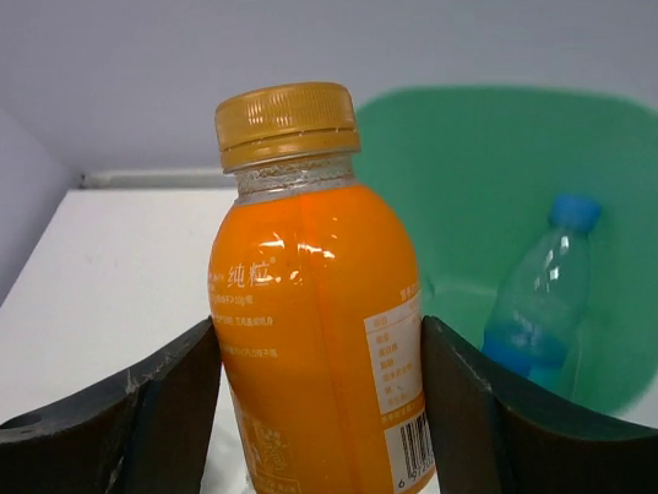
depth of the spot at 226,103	12.5 centimetres
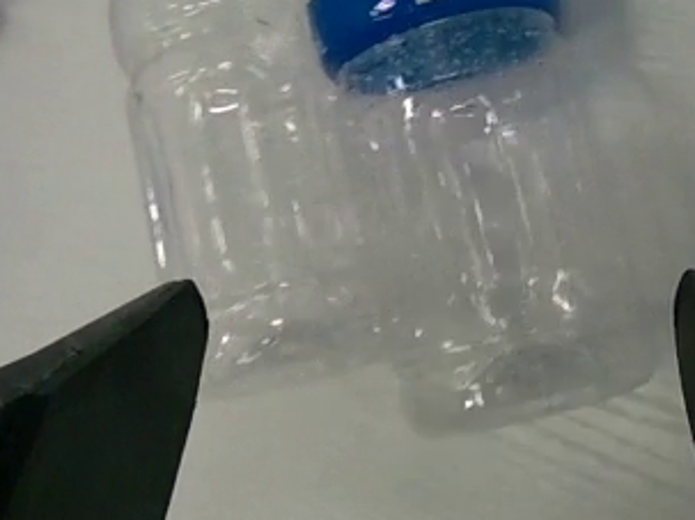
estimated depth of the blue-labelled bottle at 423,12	20.4 centimetres
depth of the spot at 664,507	23.8 centimetres
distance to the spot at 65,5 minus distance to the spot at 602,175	11.7 centimetres
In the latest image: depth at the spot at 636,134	23.4 centimetres
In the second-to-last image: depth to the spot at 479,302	48.3 centimetres
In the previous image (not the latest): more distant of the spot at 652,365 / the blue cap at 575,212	the blue cap at 575,212
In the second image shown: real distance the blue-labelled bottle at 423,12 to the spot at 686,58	7.4 centimetres
